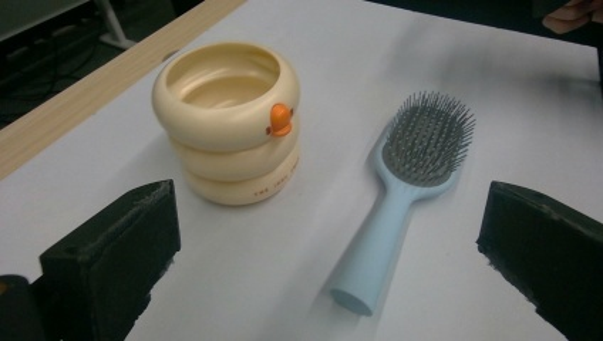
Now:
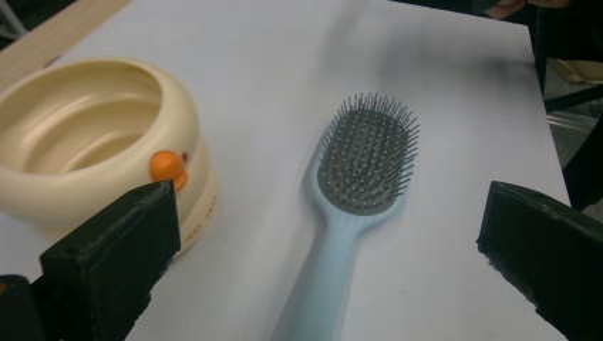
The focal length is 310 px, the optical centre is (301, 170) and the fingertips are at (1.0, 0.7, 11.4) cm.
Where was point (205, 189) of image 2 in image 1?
[294, 149]
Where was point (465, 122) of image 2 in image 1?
[521, 125]
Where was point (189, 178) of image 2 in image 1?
[292, 129]
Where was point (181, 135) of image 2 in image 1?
[290, 97]
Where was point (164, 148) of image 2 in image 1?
[280, 102]
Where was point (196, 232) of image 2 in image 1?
[283, 181]
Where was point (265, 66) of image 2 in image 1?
[340, 64]
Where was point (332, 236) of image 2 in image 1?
[390, 200]
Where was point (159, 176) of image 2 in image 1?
[275, 122]
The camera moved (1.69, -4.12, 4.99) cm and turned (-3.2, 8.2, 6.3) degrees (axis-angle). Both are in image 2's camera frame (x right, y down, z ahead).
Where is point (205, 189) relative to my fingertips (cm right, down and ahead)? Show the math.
In image 1: (294, 149)
Lens distortion: small
With the camera's turn undone = (294, 149) rotated by (3.2, -8.2, -6.3) degrees = (246, 134)
Shift in y = 134 - 189 = -55 px
Pixels from centre = 134 - 170 = -36 px
Depth = (focal length * move down - pixels from centre * move ahead) / shift = (310 * (-4.12) - (-36) * 4.99) / (-55) = (-1277.2 - (-179.64)) / (-55) = -1097.56 / (-55) = 20.0 cm
Right of the camera = (x - centre x) * depth / focal length = (205 - 301) * 20.0 / 310 = -6.2 cm
Down from the camera = (y - centre y) * depth / focal length = (189 - 170) * 20.0 / 310 = 1.2 cm
Offset = (right, down, depth) - fingertips = (-6.2, 1.2, 20.0) - (1.0, 0.7, 11.4) = (-7.2, 0.5, 8.6) cm
Would the fingertips close on that exact spot? no
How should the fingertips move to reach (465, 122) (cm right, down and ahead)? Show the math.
In image 1: (521, 125)
Lens distortion: small
With the camera's turn undone = (521, 125) rotated by (3.2, -8.2, -6.3) degrees = (456, 92)
Shift in y = 92 - 122 = -30 px
Pixels from centre = 92 - 170 = -78 px
Depth = (focal length * move down - pixels from centre * move ahead) / shift = (310 * (-4.12) - (-78) * 4.99) / (-30) = (-1277.2 - (-389.22)) / (-30) = -887.98 / (-30) = 29.6 cm
Right of the camera ≈ 15.8 cm
Down from the camera ≈ -4.6 cm
Offset = (right, down, depth) - fingertips = (15.8, -4.6, 29.6) - (1.0, 0.7, 11.4) = (14.8, -5.3, 18.2) cm
Would the fingertips close on that exact spot? no
